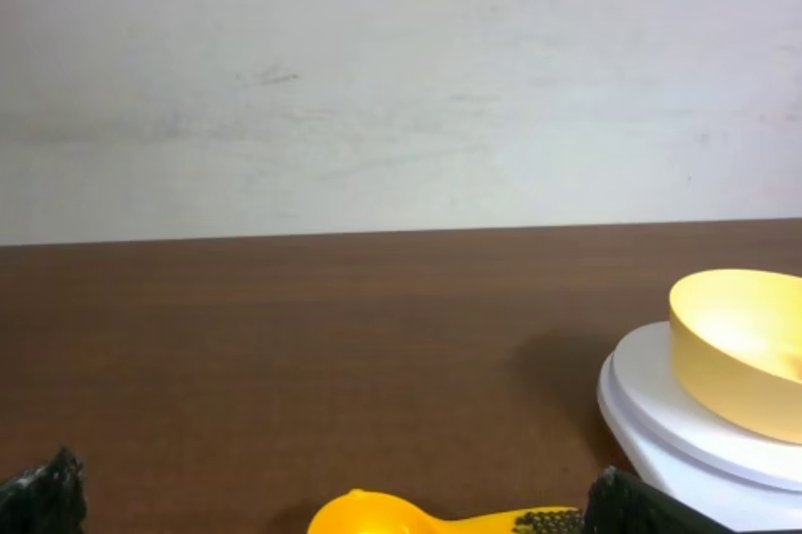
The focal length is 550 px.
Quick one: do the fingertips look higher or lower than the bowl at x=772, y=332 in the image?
The fingertips are lower in the image.
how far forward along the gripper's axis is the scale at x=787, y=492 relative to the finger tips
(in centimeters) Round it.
Still 13 cm.
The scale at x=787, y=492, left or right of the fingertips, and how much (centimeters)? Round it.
22 cm right.
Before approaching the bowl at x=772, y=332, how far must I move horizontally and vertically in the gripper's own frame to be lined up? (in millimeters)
You'd move 267 mm right and 92 mm down.
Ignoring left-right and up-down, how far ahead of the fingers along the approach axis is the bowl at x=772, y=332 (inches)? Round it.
9 in more.
